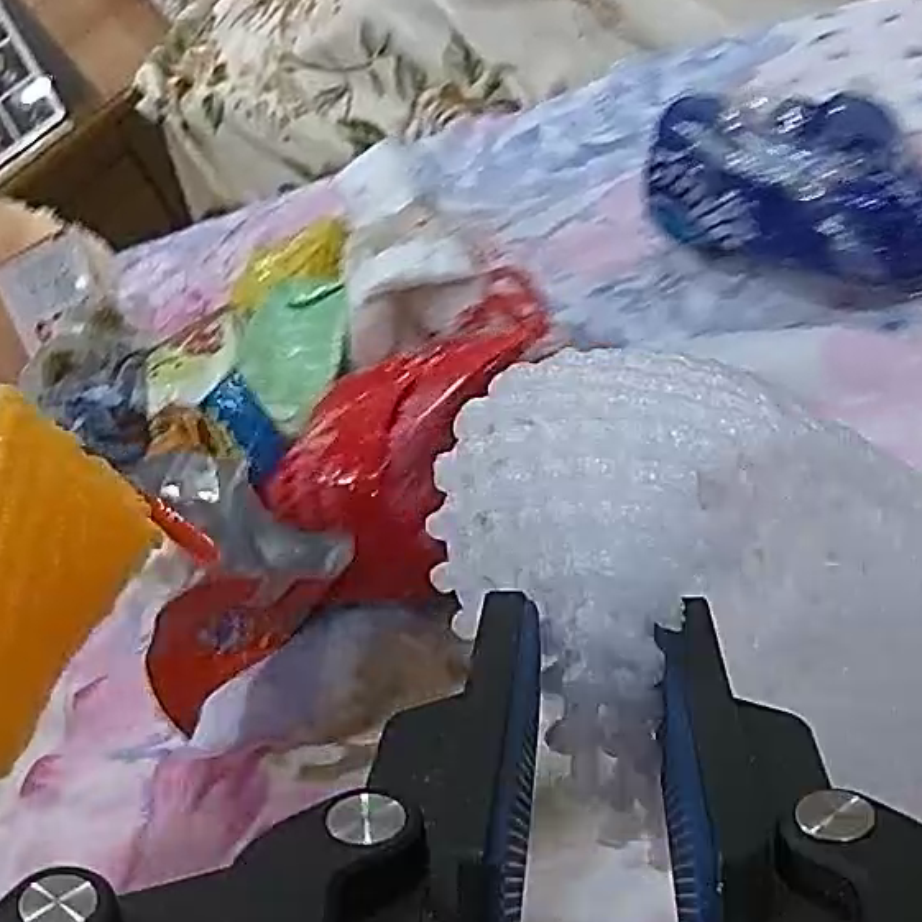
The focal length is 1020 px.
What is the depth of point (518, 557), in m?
0.12
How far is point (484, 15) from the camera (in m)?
0.96
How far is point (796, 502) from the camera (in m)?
0.11
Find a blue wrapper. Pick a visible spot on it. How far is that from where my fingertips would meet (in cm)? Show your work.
Where the fingertips would meet: at (593, 641), depth ≈ 12.9 cm
Blue wrapper: at (801, 189), depth ≈ 26.7 cm
Forward = object depth − fingertip depth = 26.7 − 12.9 = 13.8 cm
Right of the fingertips ≈ 5.7 cm
Down from the fingertips ≈ -8.3 cm
Straight-line distance = √(forward² + right² + down²) = √(13.8² + 5.7² + (-8.3)²) = 17.1 cm
